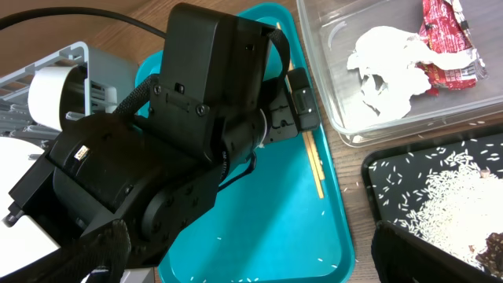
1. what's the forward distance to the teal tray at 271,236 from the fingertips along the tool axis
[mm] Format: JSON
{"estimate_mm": 199}
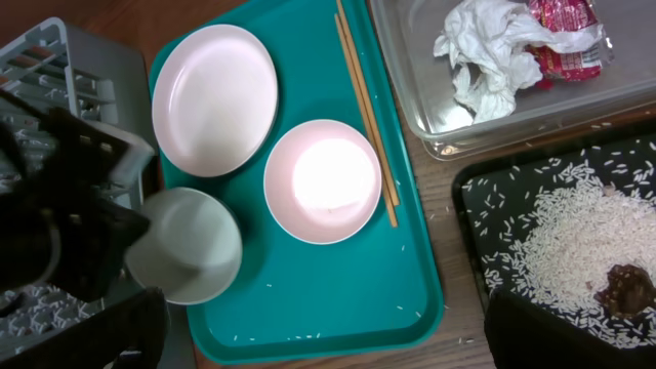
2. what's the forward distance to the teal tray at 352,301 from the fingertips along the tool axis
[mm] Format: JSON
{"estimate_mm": 197}
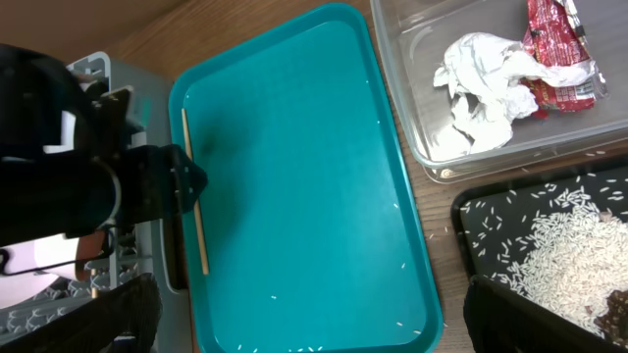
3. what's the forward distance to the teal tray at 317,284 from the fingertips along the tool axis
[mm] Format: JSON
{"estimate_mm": 212}
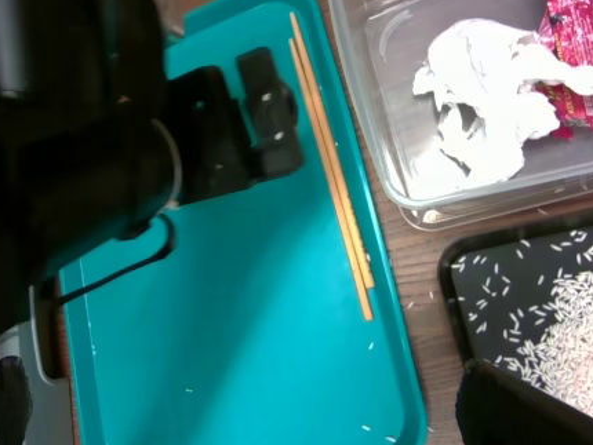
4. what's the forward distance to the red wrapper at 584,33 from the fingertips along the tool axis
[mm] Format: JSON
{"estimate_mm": 232}
